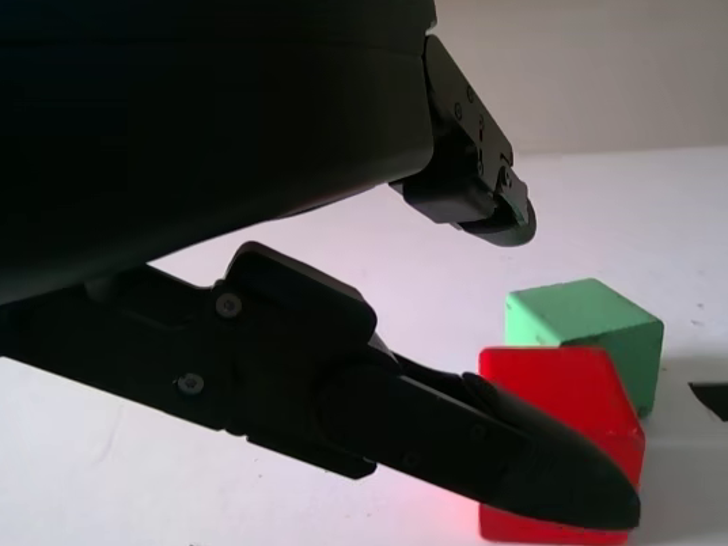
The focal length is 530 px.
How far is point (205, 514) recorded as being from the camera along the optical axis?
0.203 meters

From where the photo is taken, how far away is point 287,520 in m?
0.196

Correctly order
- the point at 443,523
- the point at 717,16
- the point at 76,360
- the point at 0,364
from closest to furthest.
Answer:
the point at 76,360
the point at 443,523
the point at 0,364
the point at 717,16

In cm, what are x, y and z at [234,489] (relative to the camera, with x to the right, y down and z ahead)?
(-5.2, 8.7, 21.3)

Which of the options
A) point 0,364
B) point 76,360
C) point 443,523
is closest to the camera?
point 76,360

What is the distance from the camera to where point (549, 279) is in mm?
351

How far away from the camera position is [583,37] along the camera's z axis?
583 millimetres

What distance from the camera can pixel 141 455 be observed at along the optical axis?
0.237m

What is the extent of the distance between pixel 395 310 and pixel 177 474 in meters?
0.162

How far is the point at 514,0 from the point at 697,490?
561 millimetres

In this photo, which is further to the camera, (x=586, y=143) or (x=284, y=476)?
(x=586, y=143)

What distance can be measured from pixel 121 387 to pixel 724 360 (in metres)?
0.269

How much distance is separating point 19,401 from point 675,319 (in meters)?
0.356

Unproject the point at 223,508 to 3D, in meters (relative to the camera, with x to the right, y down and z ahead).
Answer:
(-0.054, 0.091, 0.205)

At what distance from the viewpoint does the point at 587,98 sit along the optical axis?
1.949 ft

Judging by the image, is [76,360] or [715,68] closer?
[76,360]

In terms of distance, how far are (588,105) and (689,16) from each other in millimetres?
130

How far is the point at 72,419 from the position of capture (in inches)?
10.49

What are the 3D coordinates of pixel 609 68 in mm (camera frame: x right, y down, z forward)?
(273, -228, 583)

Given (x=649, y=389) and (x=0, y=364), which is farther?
(x=0, y=364)

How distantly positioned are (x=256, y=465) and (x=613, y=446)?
143 millimetres

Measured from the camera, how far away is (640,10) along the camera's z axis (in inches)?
22.22

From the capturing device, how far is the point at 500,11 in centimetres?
59.7
